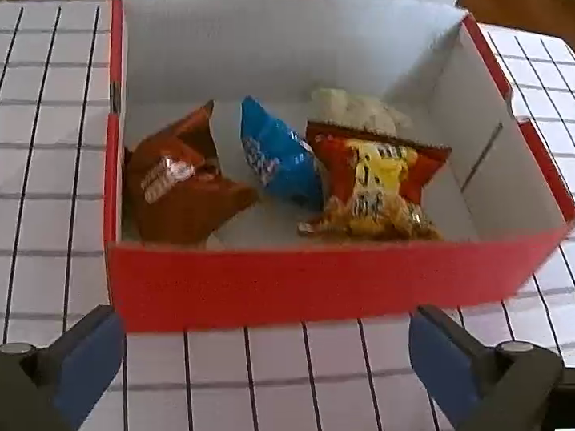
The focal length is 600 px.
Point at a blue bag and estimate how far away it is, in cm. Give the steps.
Position in the image: (273, 151)
Endpoints: (253, 170), (305, 141)
Size in the image = √((305 − 253)² + (170 − 141)²) = 60 px
Physical size ≈ 4.1 cm
Distance from the camera = focal length × physical size ÷ size in the image = 600 × 4.1 ÷ 60 = 41.0 cm
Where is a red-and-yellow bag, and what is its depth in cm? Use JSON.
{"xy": [372, 188], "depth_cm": 38.4}
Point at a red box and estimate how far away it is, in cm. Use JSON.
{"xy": [338, 283], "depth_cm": 33.0}
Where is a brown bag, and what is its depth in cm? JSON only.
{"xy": [182, 184], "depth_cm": 37.3}
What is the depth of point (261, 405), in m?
0.34
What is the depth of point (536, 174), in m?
0.37
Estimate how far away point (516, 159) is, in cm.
39.5
